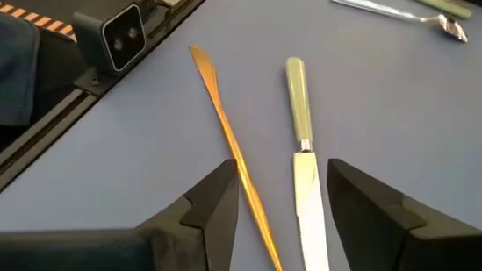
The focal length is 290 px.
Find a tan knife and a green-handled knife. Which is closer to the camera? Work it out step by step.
Tan knife: pixel (246, 180), depth: about 20.9 cm
Green-handled knife: pixel (299, 110), depth: about 25.2 cm
Comparison: 20.9 < 25.2
Answer: tan knife
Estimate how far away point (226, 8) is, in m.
0.34
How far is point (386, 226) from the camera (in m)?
0.07
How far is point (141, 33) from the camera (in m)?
0.24
